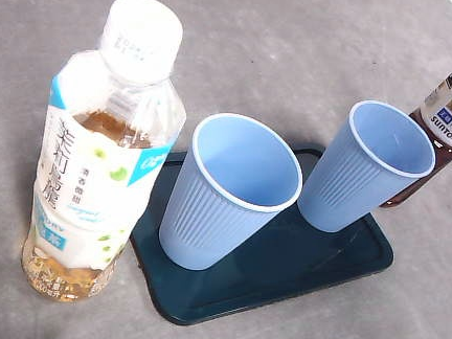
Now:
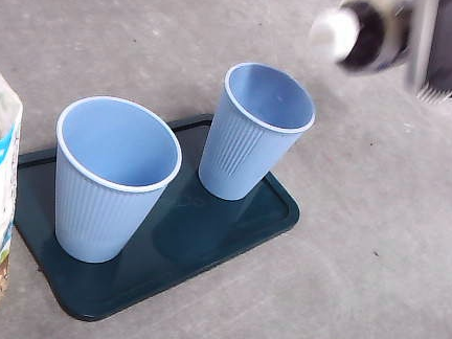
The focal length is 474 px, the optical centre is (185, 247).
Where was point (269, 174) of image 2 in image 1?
[369, 213]
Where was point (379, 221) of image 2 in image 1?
out of view
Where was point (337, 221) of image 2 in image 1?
[429, 272]
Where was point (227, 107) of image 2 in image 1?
[347, 141]
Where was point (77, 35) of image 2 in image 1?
[200, 48]
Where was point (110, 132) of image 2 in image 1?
[233, 148]
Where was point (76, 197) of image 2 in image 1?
[196, 205]
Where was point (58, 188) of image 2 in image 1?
[176, 194]
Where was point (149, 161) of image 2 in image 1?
[264, 182]
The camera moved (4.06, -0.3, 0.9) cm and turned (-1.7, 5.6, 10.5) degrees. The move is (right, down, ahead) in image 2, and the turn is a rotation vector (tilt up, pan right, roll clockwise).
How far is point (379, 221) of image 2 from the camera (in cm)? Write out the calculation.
Same point in image 1: out of view, so can't triangulate
Depth ≈ 53.1 cm
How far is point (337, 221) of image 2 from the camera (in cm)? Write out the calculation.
Same point in image 1: (429, 272)
Lens distortion: small
Without the rotation = (429, 272) rotated by (1.7, -5.6, -10.5) degrees = (372, 218)
Disparity in x = 372 − 337 = 35 px
Pixels from centre = 372 − 185 = 187 px
Depth = (focal length × move right − pixels from centre × move ahead) ÷ disparity = (474 × 4.06 − 187 × 0.9) ÷ 35 = (1924.44 − 168.3) ÷ 35 = 1756.14 ÷ 35 = 50.2 cm
